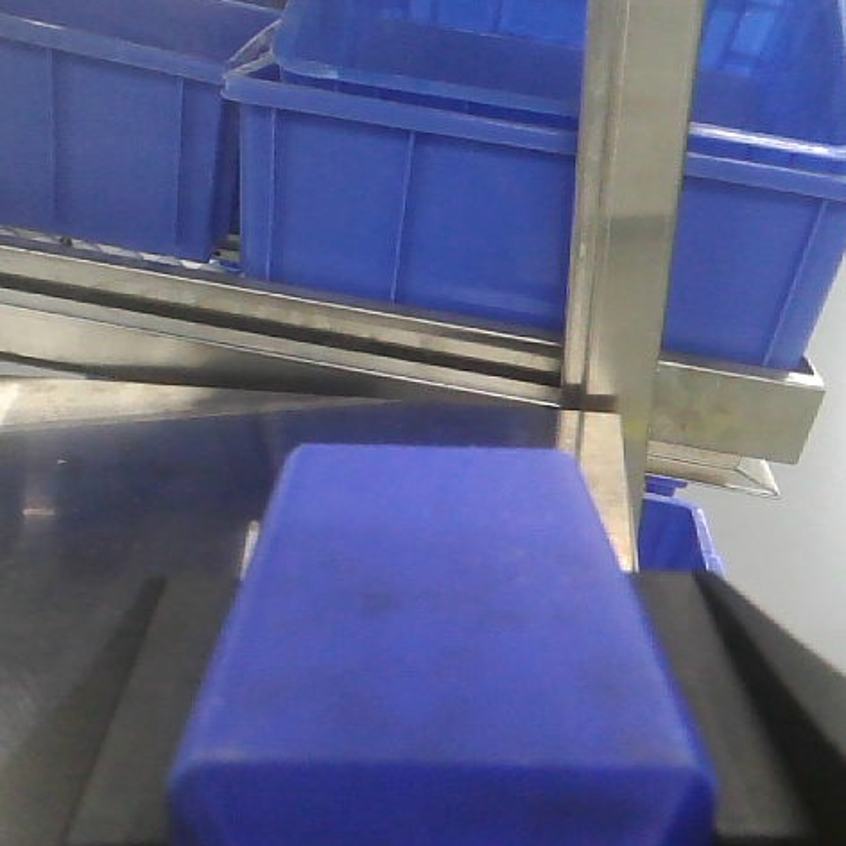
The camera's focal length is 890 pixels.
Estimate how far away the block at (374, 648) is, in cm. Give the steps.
Actual size ≈ 4.1 cm
Endpoints: (215, 648), (658, 648)
Apparent size = 658 − 215 = 443 px
Distance from the camera = focal length × actual size ÷ apparent size = 890 × 4.1 ÷ 443 = 8.2 cm
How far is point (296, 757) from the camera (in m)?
0.071
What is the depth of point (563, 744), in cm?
7.1
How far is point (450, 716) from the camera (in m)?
0.075
